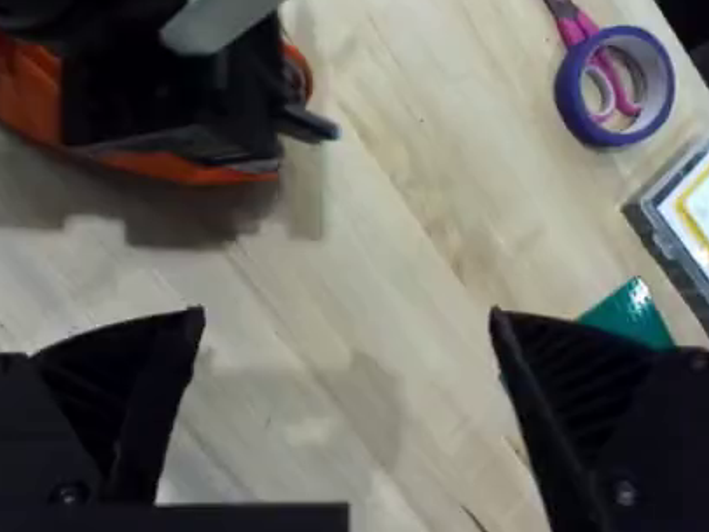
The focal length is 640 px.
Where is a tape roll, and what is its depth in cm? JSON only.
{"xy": [626, 39], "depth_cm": 52.9}
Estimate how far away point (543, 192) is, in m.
0.531
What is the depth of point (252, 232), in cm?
45.6
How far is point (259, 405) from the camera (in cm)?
44.9
